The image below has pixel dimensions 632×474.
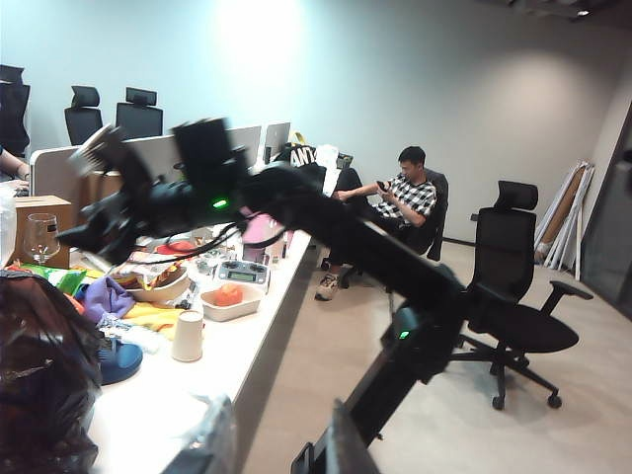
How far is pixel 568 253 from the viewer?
17.692 feet

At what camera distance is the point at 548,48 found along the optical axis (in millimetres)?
4765

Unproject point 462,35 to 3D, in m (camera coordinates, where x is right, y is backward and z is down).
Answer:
(1.450, -4.734, -2.135)

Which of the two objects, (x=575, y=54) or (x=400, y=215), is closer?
(x=400, y=215)

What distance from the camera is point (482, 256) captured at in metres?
2.600

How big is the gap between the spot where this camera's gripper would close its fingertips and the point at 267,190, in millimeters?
392

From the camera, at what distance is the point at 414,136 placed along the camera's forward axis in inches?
197.18

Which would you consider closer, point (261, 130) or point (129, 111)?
point (261, 130)

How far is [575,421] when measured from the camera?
2333 mm

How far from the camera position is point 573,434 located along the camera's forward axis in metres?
2.226

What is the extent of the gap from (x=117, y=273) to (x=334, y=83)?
413.9cm

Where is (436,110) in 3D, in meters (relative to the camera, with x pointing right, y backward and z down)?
(1.235, -4.937, -1.408)

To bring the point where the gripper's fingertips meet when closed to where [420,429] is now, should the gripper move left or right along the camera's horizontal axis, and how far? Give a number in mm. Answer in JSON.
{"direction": "right", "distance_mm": 453}

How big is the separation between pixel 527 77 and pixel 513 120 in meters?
0.462

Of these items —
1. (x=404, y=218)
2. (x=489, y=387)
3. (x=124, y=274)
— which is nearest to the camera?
(x=124, y=274)

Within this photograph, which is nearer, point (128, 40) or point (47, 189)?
point (47, 189)

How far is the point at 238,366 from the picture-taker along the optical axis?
1035 millimetres

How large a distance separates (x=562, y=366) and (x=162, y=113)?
440.0 cm

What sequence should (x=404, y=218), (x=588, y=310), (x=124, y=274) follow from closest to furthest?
(x=124, y=274)
(x=404, y=218)
(x=588, y=310)

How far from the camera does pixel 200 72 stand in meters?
4.793

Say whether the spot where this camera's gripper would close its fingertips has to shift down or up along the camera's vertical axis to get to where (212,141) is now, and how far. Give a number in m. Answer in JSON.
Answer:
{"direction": "up", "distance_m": 0.137}

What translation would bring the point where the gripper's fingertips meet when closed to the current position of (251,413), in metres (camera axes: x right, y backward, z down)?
(-0.318, -1.915, 0.745)

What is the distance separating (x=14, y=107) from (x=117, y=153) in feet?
15.682

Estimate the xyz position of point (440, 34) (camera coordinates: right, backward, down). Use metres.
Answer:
(1.222, -4.730, -2.144)

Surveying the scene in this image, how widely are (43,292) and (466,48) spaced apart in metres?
4.989

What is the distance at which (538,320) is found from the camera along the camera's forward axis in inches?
95.31

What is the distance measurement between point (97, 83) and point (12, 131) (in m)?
1.014
